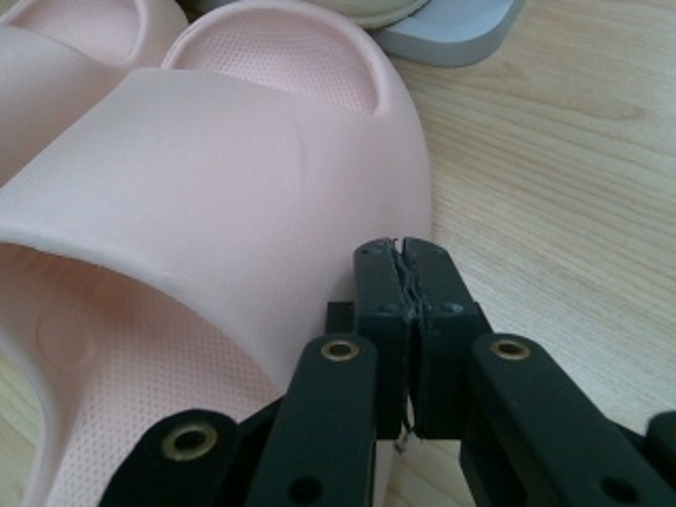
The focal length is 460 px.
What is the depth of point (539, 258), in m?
0.15
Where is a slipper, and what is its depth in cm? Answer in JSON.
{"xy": [148, 267], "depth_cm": 7.6}
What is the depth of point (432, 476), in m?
0.13
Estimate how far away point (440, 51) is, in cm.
18.1
